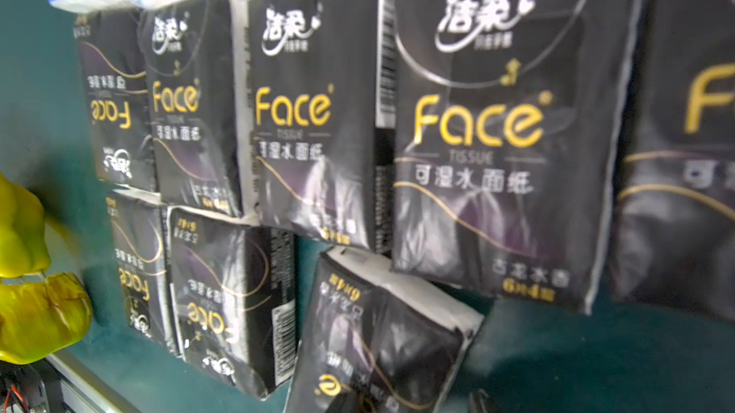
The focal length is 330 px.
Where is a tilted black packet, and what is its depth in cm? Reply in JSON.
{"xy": [383, 344], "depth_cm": 8.8}
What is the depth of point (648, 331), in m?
0.079
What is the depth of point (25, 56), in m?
0.203
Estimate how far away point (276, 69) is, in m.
0.087
